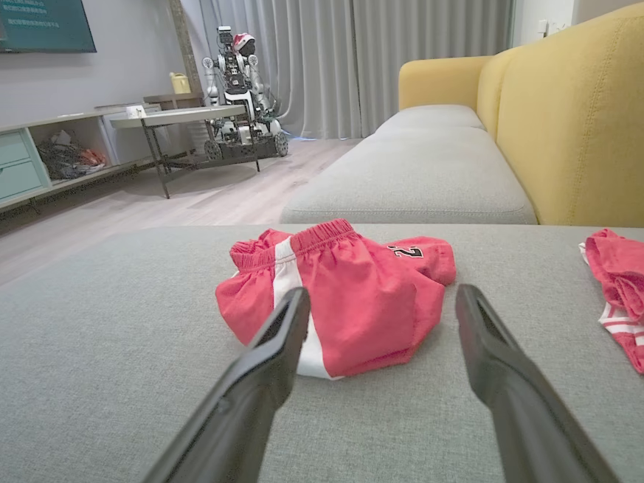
Range to the surface at (153, 379)? Round it. Spell it out.
Answer:
one foot
Could you figure out which of the surface at (448, 157) and the surface at (382, 7) is farther away?
Answer:
the surface at (382, 7)
How far does the camera sit from the surface at (325, 34)? Round it. Spell it out.
Answer:
twelve feet
Estimate depth: the surface at (327, 86). Round it. Spell it out.
Answer:
thirteen feet
From the camera, how far is the surface at (203, 44)? Round it. Spell it out.
Answer:
thirteen feet
Distance from the surface at (325, 34) to the surface at (153, 379)? Round it. Spell it out.
Answer:
thirteen feet
Guess how far the surface at (21, 223) is from the lens. Round it. Spell it out.
Answer:
seven feet
I want to know how far the surface at (203, 44) is from the surface at (382, 7). Round it. Spell it out.
Answer:
six feet
